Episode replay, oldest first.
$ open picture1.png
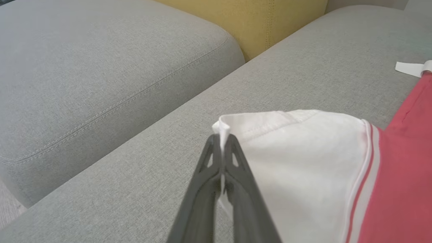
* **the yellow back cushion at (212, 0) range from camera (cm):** 56.0
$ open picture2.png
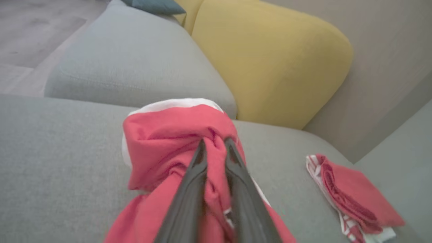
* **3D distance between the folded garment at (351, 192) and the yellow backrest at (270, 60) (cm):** 43.2
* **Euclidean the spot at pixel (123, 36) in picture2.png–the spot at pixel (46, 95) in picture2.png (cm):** 33.7
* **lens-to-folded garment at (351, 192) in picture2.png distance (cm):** 28.9
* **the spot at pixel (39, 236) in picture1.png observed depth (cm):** 19.9
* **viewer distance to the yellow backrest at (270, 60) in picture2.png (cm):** 54.6
